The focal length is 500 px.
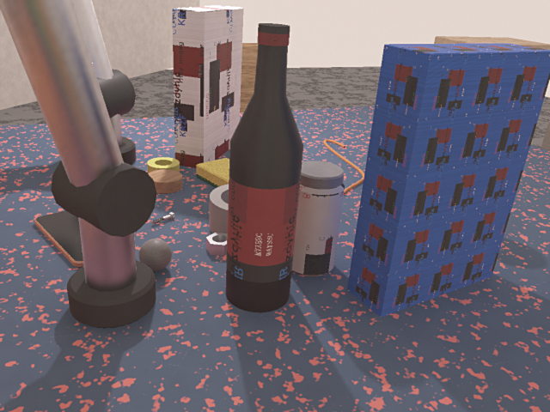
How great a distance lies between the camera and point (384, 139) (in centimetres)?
50.9

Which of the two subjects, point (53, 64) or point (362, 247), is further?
point (362, 247)

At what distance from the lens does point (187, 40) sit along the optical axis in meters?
0.855

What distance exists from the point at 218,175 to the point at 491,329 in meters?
0.489

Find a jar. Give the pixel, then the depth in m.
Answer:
[318, 218], 0.589 m

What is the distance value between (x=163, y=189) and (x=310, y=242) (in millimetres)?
327

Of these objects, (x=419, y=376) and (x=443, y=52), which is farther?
(x=419, y=376)

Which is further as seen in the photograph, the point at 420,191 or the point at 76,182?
the point at 420,191

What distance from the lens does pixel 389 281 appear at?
544mm

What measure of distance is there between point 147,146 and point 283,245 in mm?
610

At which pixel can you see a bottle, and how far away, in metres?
(264,184), 0.491 metres

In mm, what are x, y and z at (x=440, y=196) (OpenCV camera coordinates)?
(176, -10, 531)

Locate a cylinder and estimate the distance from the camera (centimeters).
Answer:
(167,181), 82.5 centimeters

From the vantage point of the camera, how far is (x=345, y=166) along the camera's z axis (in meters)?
1.016

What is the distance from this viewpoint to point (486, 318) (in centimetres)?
57.6

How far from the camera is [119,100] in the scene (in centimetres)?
88.4

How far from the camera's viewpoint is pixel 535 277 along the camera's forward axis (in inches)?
26.18

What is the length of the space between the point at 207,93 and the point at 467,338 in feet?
1.965

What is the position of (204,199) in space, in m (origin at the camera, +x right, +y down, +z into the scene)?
(-0.116, -0.011, 0.822)

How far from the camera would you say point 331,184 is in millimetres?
577
